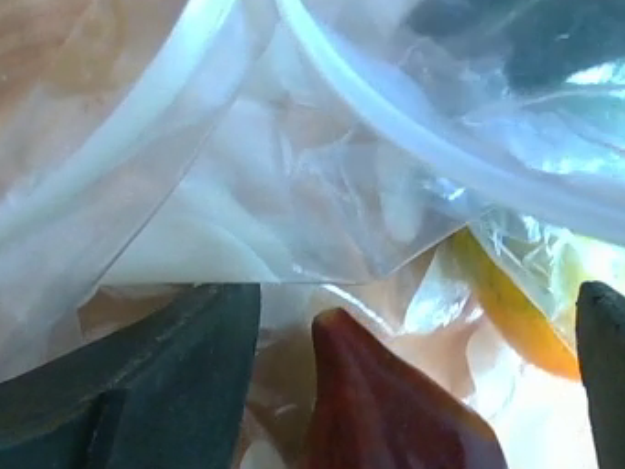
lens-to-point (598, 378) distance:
12.4 cm
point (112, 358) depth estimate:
9.9 cm
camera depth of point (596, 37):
9.9 cm
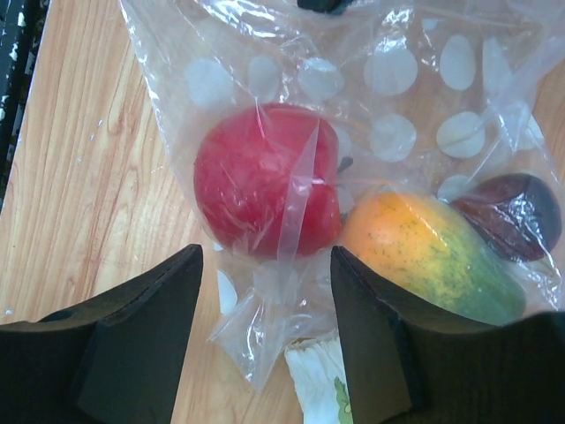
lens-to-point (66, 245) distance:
22.0 cm
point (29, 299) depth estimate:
22.3 cm
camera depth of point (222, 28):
20.9 cm
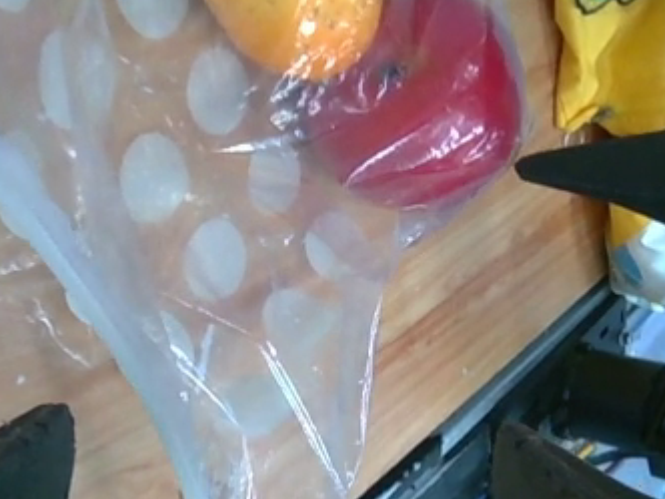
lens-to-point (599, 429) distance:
51.4 cm
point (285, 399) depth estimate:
32.4 cm
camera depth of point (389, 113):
26.6 cm
